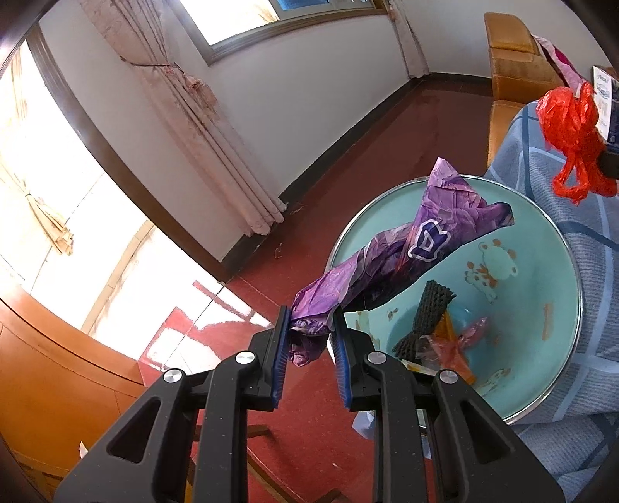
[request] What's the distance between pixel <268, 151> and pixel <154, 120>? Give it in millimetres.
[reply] Roughly 573 millimetres
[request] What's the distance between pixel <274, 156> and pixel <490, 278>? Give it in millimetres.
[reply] Roughly 1089 millimetres
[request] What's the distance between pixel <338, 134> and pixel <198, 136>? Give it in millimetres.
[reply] Roughly 954 millimetres
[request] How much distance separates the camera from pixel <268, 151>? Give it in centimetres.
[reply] Roughly 106.8 centimetres
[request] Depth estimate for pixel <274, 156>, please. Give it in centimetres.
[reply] Roughly 111.0 centimetres
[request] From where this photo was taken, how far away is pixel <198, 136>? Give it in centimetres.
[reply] Roughly 69.5 centimetres
